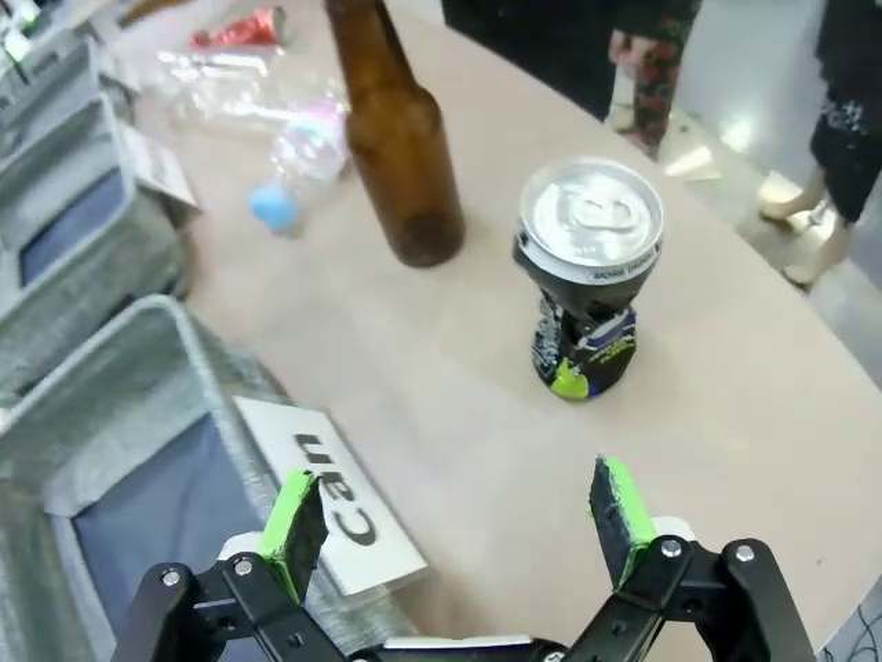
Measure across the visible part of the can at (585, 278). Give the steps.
Physical span ≈ 4.5 cm
Edges: (525, 269), (641, 287)
Span in pixels = √((641 - 525)² + (287 - 269)²) = 117 px
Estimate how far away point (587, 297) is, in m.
0.18
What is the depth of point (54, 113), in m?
0.56
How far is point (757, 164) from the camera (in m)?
1.42
